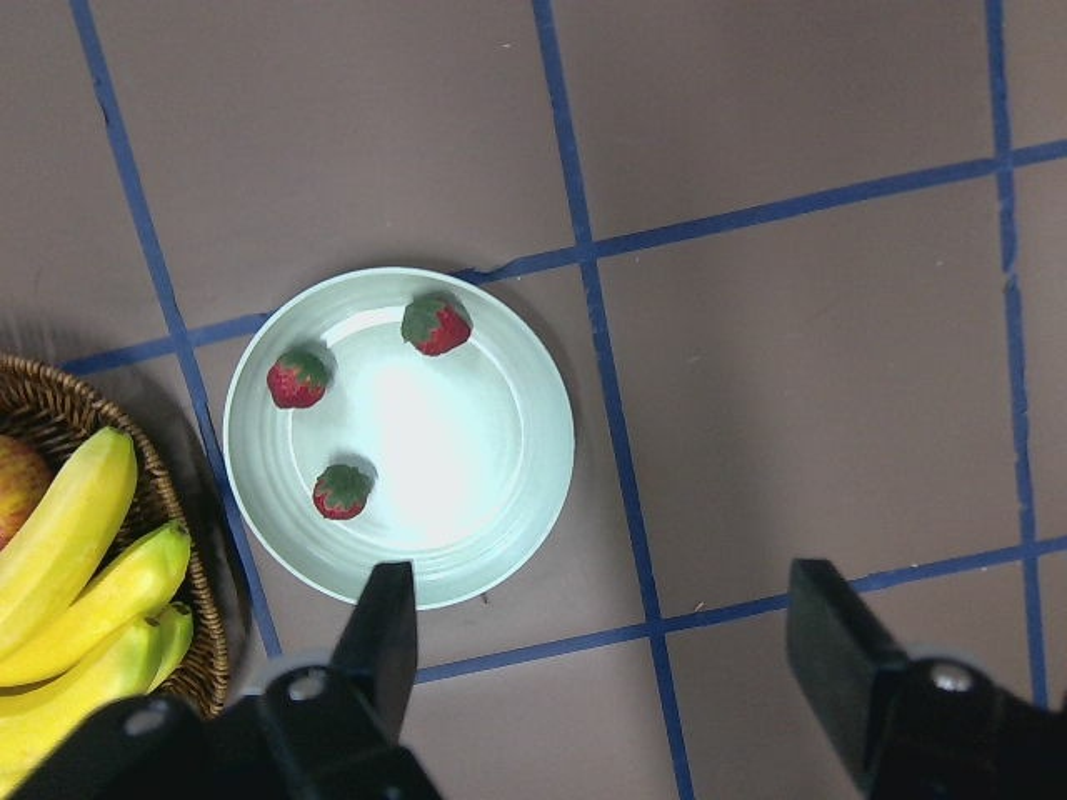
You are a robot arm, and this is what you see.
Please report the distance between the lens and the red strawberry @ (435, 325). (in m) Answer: 0.421
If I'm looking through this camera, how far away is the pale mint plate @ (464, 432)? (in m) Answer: 0.459
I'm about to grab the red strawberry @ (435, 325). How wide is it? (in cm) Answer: 3.8
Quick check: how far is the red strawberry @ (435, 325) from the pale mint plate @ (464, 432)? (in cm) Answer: 7.1
